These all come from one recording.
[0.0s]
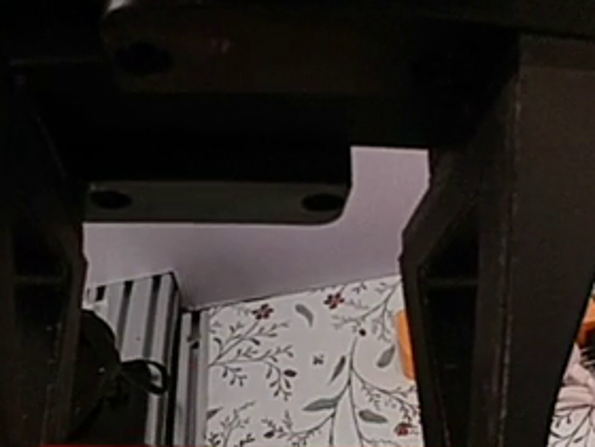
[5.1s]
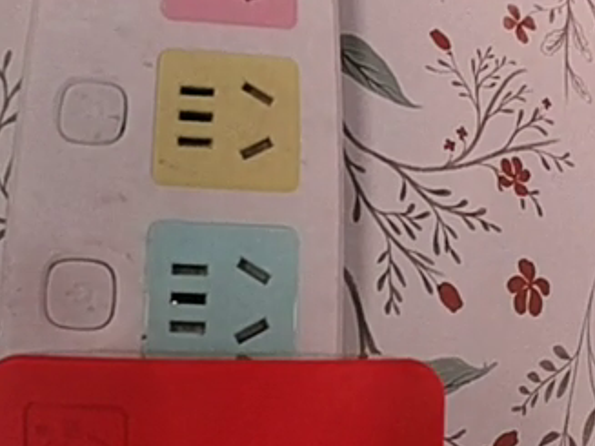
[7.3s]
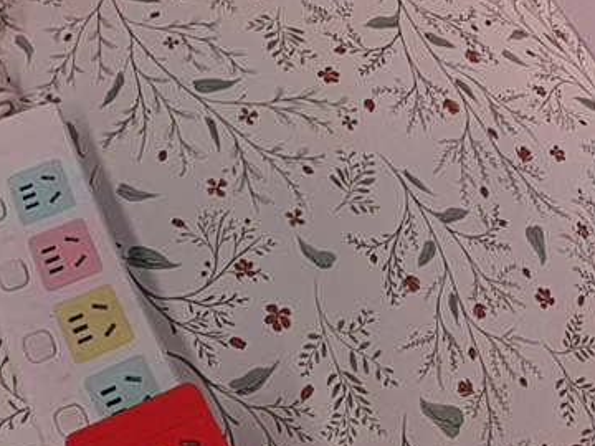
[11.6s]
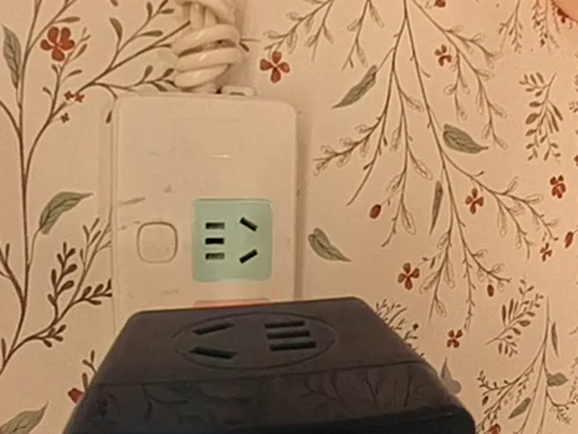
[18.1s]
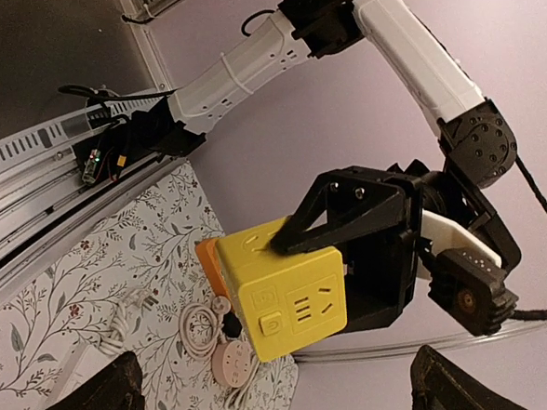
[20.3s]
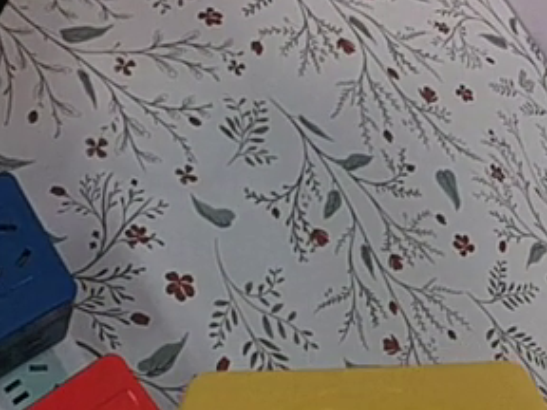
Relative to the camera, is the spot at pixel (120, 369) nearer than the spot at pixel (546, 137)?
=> yes
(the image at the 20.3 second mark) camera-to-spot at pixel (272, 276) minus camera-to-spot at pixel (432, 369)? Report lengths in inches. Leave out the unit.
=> 10.5
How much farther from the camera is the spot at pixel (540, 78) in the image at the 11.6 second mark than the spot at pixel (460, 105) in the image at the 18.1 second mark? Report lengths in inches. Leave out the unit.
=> 2.4
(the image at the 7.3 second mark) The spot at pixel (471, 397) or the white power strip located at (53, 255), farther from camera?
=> spot at pixel (471, 397)
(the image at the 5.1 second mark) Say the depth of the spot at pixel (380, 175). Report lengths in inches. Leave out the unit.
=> 7.2
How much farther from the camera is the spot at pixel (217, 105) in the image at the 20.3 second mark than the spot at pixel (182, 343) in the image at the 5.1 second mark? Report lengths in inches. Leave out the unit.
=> 10.9
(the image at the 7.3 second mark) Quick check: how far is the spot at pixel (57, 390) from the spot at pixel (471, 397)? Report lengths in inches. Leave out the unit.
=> 9.7
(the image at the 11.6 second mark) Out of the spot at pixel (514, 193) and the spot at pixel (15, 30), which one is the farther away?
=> spot at pixel (514, 193)
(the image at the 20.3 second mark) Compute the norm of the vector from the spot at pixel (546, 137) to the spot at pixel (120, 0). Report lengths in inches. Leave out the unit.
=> 14.3
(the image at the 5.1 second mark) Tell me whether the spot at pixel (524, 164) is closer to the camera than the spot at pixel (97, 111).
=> no
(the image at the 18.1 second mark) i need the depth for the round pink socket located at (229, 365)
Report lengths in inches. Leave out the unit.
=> 22.1
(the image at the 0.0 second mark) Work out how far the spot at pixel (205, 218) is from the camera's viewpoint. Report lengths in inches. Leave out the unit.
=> 5.6
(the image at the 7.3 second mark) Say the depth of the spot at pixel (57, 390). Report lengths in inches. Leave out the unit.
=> 10.1
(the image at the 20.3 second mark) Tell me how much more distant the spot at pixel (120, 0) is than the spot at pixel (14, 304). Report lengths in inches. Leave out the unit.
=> 7.7
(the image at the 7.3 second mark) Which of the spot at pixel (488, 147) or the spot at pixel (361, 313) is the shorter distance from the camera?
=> spot at pixel (361, 313)
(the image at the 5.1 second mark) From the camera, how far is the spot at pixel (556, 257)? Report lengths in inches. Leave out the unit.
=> 7.6
